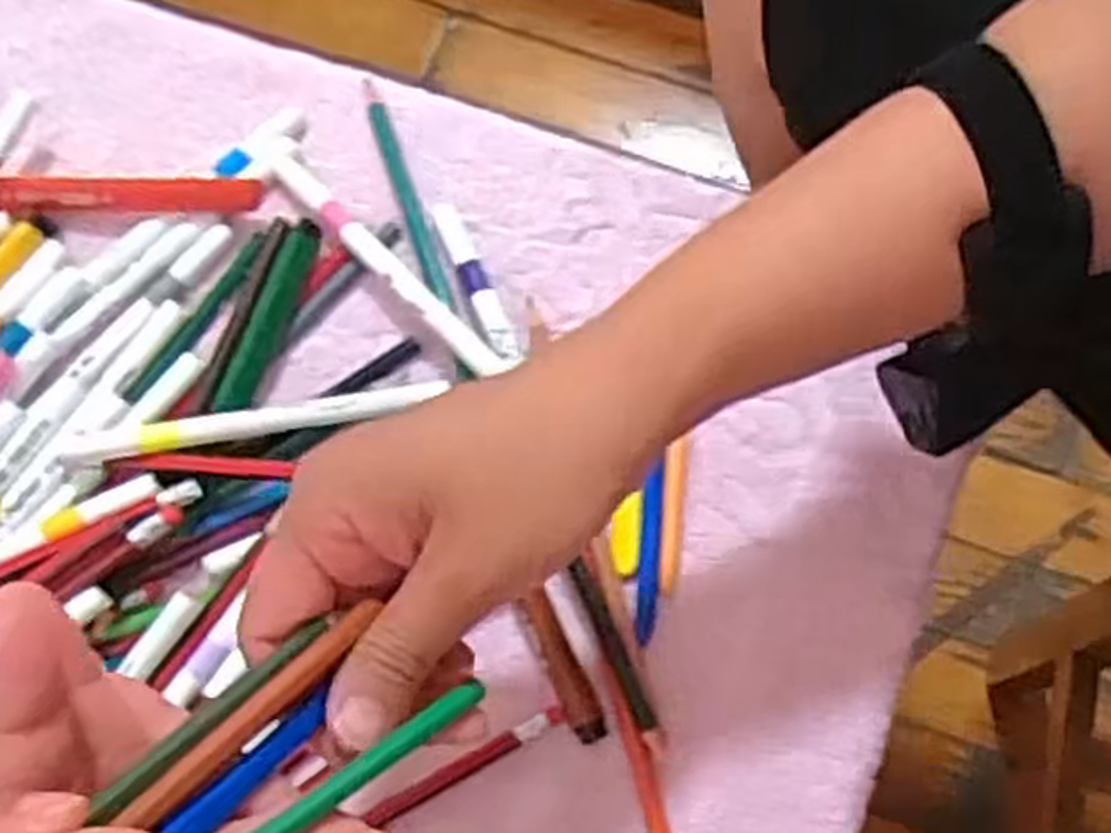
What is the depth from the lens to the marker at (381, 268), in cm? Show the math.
Edges: (259, 142), (494, 376)
True size across the line of sight ≈ 12.5 cm
Apparent size = √((494 - 259)² + (376 - 142)²) = 332 px
Focal length ≈ 1230 px
Distance = focal length × true size / apparent size = 1230 × 12.5 / 332 = 46.3 cm
